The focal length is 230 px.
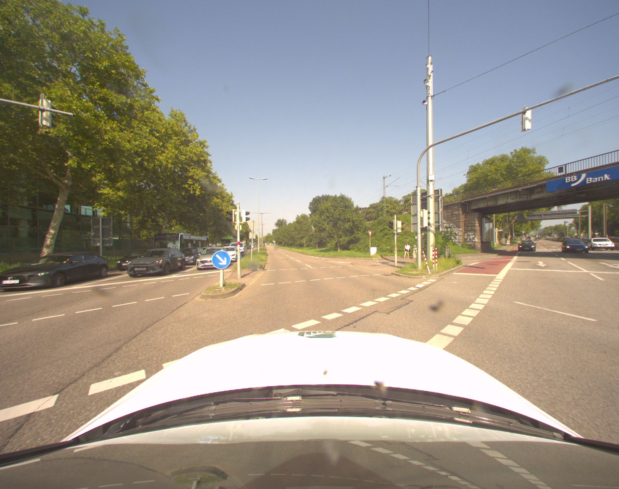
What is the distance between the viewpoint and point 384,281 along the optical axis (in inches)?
374

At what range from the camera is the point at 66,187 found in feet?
48.1

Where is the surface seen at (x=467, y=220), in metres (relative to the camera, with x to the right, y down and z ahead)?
(18.50, -2.62, 27.89)

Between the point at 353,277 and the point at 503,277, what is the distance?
618 cm

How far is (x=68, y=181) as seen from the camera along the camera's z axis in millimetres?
14758

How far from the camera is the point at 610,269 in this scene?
39.0 ft

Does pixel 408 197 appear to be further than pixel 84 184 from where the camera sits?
Yes

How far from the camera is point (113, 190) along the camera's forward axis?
27.2 m

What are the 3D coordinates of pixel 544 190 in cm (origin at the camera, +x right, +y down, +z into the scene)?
(2061, -461, 2071)

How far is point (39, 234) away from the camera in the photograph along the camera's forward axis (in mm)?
23071

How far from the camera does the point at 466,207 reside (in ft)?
92.8

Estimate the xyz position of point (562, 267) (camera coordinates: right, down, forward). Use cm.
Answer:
(1412, 135, 1317)

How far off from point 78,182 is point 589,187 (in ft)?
121

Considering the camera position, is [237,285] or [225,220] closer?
[237,285]

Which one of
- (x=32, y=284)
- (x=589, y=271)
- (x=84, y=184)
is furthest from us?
(x=84, y=184)

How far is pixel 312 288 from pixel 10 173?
851 inches

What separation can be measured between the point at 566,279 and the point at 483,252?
21.2 metres

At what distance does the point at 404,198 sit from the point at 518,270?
68.3m

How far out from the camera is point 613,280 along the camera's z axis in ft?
28.5

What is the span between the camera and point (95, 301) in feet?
22.8

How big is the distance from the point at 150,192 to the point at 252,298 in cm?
2470

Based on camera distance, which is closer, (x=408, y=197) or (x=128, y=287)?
(x=128, y=287)

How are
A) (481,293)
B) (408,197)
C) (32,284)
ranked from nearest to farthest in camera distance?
(481,293)
(32,284)
(408,197)
